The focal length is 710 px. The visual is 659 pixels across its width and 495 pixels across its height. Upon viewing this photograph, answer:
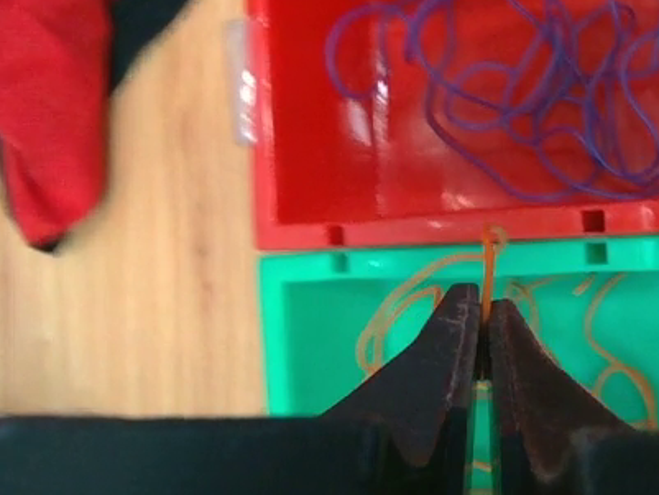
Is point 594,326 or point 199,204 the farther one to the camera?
point 199,204

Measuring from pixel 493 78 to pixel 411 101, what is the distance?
1.56 inches

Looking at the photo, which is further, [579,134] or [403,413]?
[579,134]

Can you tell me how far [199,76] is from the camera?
0.38 m

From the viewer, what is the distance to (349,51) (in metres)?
0.30

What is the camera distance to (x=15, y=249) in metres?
0.46

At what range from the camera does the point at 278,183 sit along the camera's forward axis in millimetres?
264

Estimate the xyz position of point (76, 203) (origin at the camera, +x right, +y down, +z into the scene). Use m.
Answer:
(-0.127, -0.024, 0.403)

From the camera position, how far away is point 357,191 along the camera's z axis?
1.003 ft

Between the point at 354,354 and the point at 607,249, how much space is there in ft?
0.43

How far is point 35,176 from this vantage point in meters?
0.40

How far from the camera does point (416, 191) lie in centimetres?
31.2

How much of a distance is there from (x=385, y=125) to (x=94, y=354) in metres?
0.22

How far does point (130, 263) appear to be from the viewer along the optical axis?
41.0 centimetres

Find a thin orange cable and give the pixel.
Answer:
(490, 260)

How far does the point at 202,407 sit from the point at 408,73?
0.20 m

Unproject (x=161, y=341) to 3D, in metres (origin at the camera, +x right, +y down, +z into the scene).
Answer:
(-0.085, 0.049, 0.402)

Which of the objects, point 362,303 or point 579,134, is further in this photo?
point 362,303
